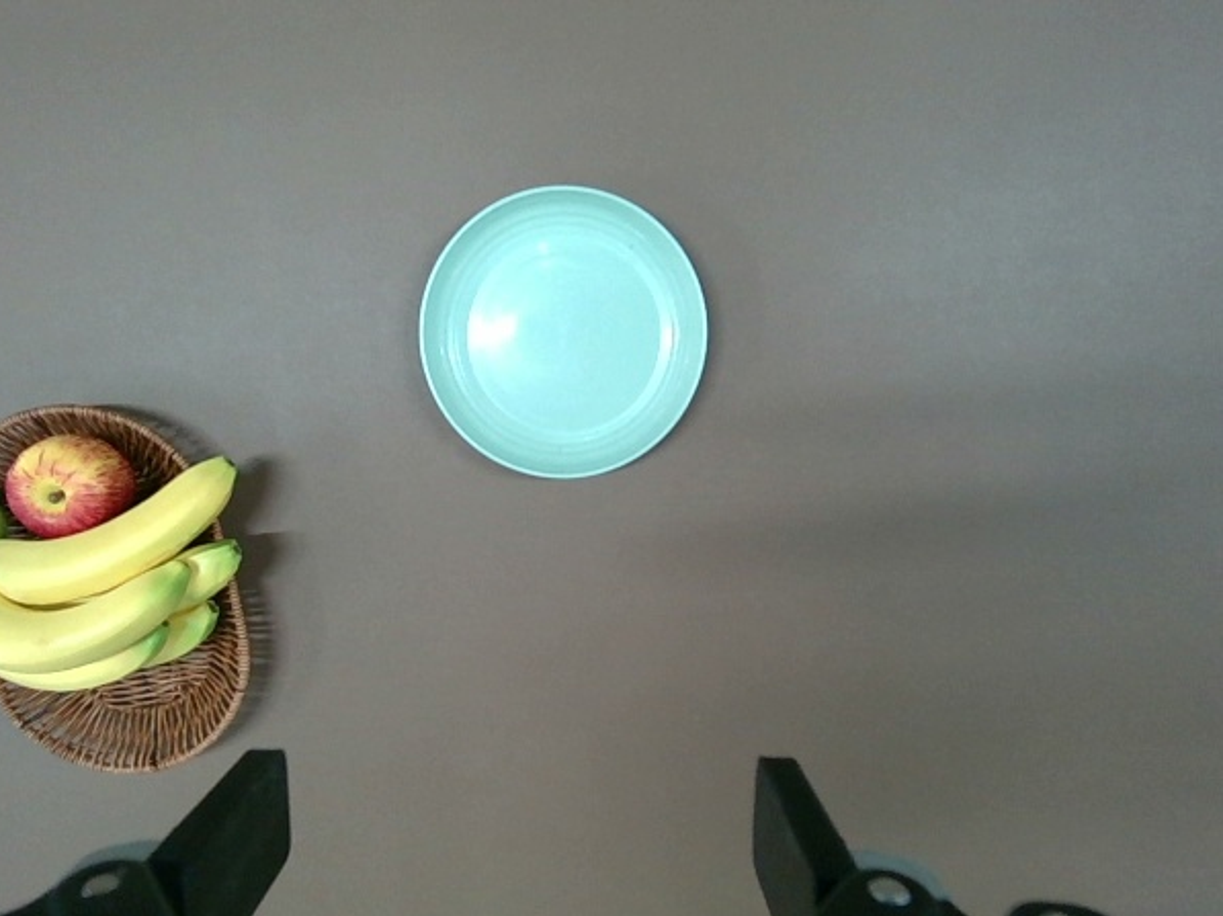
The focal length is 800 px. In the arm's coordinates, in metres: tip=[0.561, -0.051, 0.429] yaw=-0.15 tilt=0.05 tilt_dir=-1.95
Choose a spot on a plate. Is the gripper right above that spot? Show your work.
Plate: pixel (564, 316)
Where the gripper would land: (567, 506)
Offset right in the picture ≈ 0.001 m
Offset up in the picture ≈ 0.137 m
Picture right, in the arm's axes = (cos(yaw), sin(yaw)) = (cos(-0.15), sin(-0.15)) = (0.989, -0.149)
Picture up, in the arm's axes = (-sin(yaw), cos(yaw)) = (0.149, 0.989)
Move = offset right · picture right + offset up · picture up = 0.001 · (0.989, -0.149) + 0.137 · (0.149, 0.989) = (0.021, 0.135) m
Goal = tip + move = (0.561, -0.051) + (0.021, 0.135) = (0.582, 0.084) m
Length of the move = √(0.021² + 0.135²) = 0.137 m
Lined up (within 0.02 m)? 0.137 ≥ 0.02, so no
